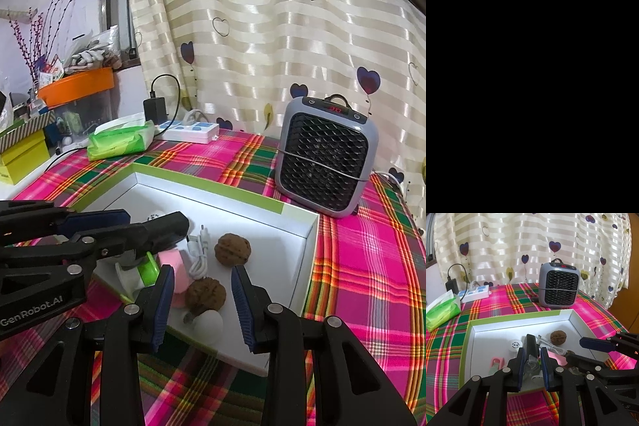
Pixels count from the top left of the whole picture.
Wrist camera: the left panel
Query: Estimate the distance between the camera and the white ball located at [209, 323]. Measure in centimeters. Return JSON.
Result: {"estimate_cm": 11.8}
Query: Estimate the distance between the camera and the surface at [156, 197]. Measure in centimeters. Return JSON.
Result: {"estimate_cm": 24.8}
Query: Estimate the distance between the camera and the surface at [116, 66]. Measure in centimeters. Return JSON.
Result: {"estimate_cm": 46.2}
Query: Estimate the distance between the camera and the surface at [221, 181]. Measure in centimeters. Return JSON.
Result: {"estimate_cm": 28.1}
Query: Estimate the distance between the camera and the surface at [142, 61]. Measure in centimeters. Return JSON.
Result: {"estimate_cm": 41.9}
